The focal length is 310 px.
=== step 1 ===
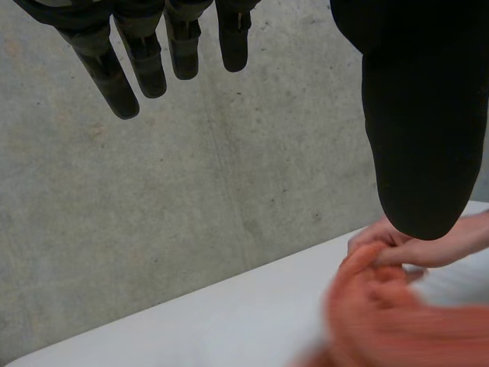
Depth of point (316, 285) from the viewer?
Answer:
62.3 cm
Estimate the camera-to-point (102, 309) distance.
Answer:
66.4 cm
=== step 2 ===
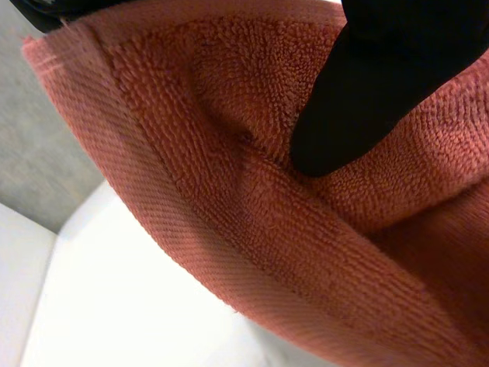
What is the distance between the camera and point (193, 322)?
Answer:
20.2 cm
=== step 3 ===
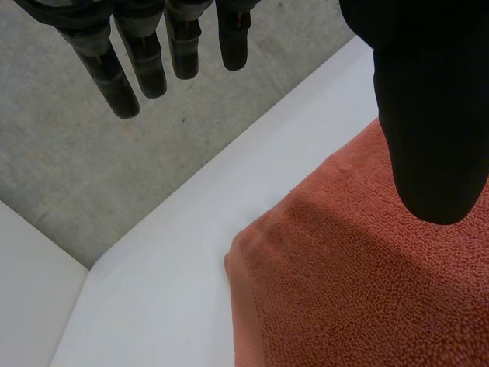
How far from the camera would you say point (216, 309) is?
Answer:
25.1 cm
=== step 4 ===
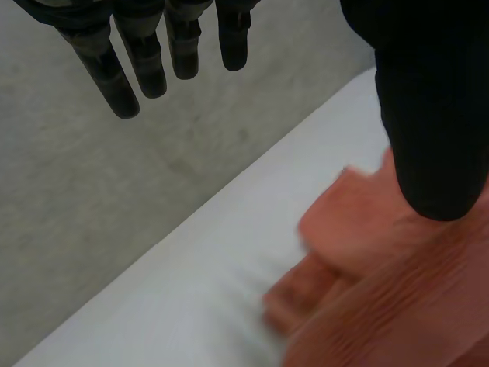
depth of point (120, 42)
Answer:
63.4 cm
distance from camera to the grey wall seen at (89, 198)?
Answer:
61.3 cm
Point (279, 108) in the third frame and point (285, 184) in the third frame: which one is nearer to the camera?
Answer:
point (285, 184) in the third frame
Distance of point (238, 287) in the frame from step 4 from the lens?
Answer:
35.2 cm
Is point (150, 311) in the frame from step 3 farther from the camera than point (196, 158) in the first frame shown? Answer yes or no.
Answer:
no
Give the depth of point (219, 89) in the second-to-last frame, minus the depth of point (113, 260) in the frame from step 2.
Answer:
28.6 cm
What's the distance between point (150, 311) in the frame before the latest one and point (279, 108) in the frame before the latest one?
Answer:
45.5 cm
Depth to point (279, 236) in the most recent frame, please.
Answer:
40.4 cm
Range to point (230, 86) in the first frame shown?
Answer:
71.5 cm
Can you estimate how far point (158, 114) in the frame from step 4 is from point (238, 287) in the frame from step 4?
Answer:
46.0 cm
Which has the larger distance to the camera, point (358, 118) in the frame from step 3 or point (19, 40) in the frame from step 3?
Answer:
point (19, 40) in the frame from step 3
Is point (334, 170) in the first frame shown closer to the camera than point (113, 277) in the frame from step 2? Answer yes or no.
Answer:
no
